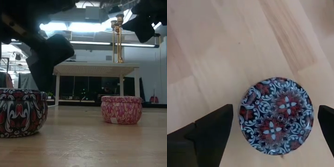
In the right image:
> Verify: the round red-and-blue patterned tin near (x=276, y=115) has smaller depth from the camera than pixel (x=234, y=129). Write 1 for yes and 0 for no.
1
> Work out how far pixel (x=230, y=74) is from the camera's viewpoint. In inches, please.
The depth is 6.2 inches.
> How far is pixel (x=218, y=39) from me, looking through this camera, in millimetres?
That's 158 millimetres.
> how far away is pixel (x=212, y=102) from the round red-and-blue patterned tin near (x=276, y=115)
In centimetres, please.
It comes to 6.9 centimetres.
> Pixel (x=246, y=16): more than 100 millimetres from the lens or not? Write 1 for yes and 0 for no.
1
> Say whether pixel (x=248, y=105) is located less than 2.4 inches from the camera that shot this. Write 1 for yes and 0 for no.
0
